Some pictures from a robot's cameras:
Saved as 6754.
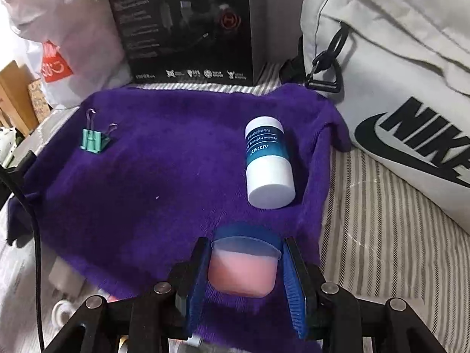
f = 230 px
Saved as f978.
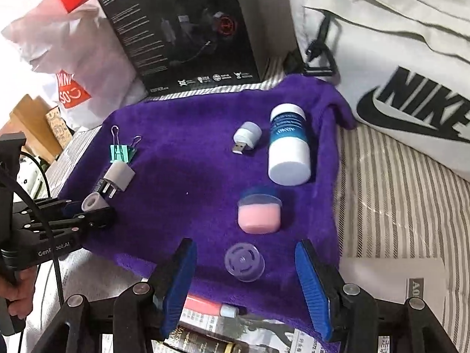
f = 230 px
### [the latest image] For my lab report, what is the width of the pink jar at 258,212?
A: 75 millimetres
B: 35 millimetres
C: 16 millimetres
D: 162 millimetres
B

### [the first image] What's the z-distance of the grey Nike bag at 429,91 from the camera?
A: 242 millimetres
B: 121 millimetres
B

